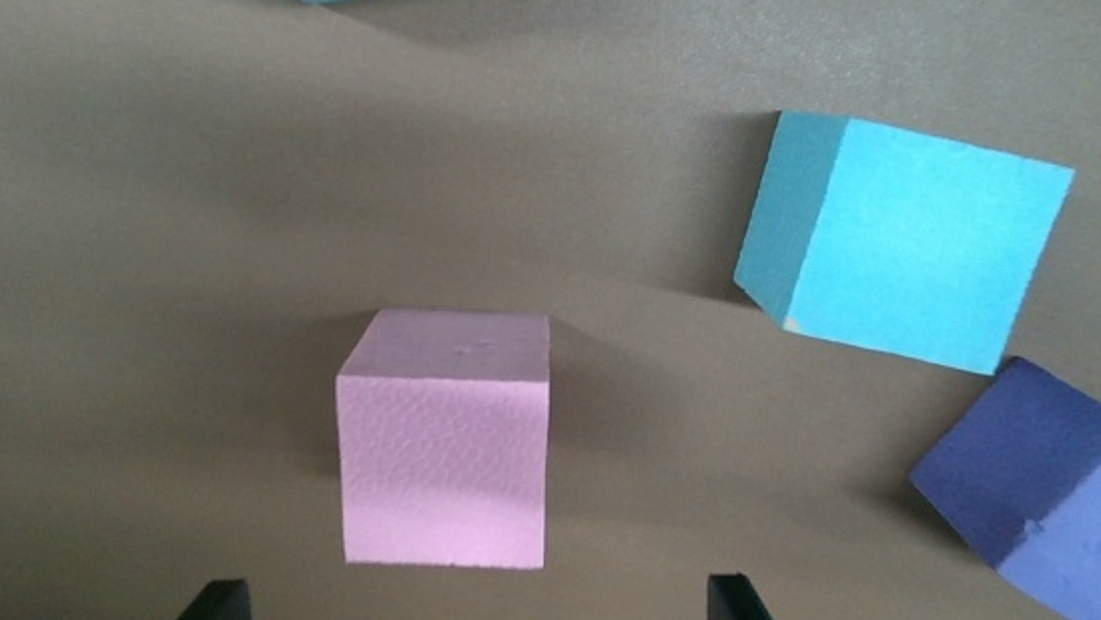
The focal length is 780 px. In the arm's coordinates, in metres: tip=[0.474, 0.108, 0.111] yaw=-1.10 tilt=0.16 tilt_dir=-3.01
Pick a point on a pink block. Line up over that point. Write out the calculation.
Pink block: pixel (444, 438)
Going straight down, the gripper lands at: (499, 476)
Offset right in the picture ≈ -0.014 m
Offset up in the picture ≈ 0.012 m
Picture right, in the arm's axes = (cos(yaw), sin(yaw)) = (cos(-1.10), sin(-1.10)) = (0.454, -0.891)
Picture up, in the arm's axes = (-sin(yaw), cos(yaw)) = (0.891, 0.454)
Move = offset right × picture right + offset up × picture up = -0.014 × (0.454, -0.891) + 0.012 × (0.891, 0.454) = (0.004, 0.018) m
New position = tip + move = (0.474, 0.108) + (0.004, 0.018) = (0.478, 0.126) m
Distance to move = √(0.004² + 0.018²) = 0.018 m
Lined up before moving (within 0.02 m)? 0.018 < 0.02, so yes
